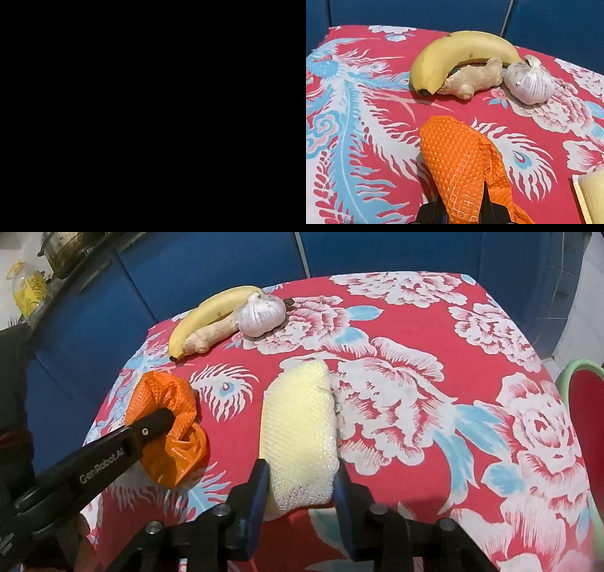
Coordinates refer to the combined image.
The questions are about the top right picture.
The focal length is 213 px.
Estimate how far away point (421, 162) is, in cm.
14.9
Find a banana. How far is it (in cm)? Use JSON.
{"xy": [457, 51], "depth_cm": 20.6}
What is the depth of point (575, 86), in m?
0.266
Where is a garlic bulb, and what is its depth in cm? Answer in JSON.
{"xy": [530, 82], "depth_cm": 19.4}
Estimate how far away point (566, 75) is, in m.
0.281
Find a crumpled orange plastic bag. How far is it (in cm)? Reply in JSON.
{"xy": [463, 168], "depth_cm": 9.9}
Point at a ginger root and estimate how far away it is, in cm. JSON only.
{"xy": [477, 77], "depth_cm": 19.8}
